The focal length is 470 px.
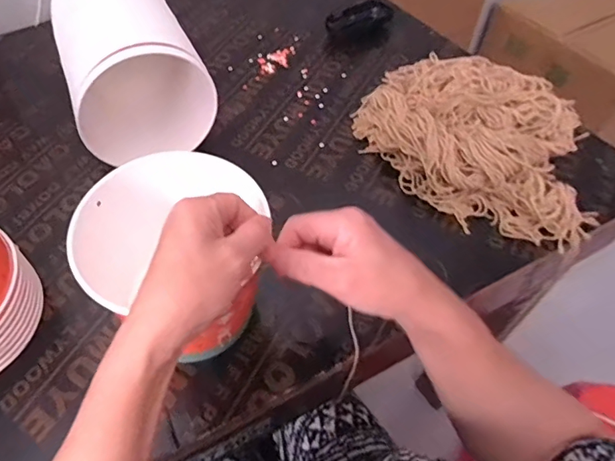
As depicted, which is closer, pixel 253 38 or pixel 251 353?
pixel 251 353

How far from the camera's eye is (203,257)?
0.903ft

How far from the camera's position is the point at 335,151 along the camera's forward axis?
61.5 centimetres

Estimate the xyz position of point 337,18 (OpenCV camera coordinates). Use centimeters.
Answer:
(4.3, -34.1, 75.4)

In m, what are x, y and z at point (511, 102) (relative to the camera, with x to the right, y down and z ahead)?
(0.226, -0.148, 0.580)

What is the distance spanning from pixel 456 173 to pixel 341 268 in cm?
26.8

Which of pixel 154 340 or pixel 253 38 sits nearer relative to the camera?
pixel 154 340

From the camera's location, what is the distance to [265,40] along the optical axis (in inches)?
29.85

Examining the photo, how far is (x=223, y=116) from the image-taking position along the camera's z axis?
25.44 inches

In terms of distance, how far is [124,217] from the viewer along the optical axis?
1.307ft

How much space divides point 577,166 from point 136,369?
0.56 m

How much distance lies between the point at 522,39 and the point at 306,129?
1177mm

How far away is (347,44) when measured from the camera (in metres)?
0.74

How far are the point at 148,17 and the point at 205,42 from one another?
0.572ft

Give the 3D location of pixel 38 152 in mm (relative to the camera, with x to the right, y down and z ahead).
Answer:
(-375, -110, 589)

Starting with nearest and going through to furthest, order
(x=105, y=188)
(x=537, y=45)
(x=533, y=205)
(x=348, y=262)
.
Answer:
(x=348, y=262)
(x=105, y=188)
(x=533, y=205)
(x=537, y=45)

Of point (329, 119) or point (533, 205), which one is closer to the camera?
point (533, 205)

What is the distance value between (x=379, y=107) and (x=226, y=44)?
298 millimetres

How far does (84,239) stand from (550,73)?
1.54 m

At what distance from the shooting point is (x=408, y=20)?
77.7 cm

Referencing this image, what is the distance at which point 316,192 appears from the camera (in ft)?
1.88

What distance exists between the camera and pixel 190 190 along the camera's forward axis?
409 mm

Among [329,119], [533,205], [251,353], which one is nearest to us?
[251,353]
